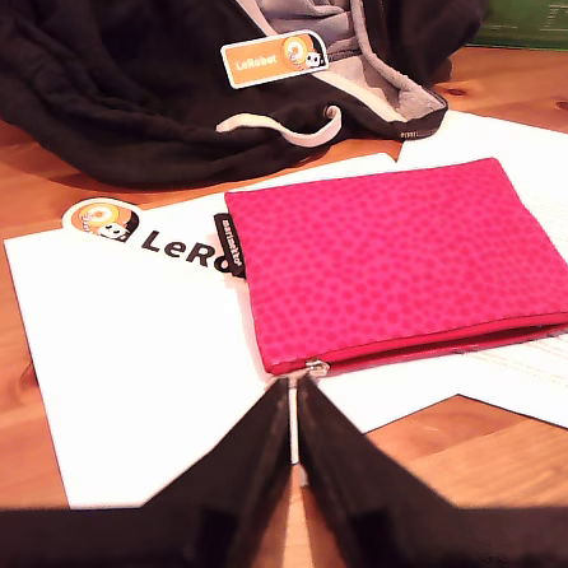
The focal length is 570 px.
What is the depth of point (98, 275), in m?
0.36
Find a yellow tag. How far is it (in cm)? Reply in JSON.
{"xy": [257, 61], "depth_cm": 49.0}
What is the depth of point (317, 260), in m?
0.34
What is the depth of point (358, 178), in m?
0.38
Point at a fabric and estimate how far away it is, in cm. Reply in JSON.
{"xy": [419, 262], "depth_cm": 34.3}
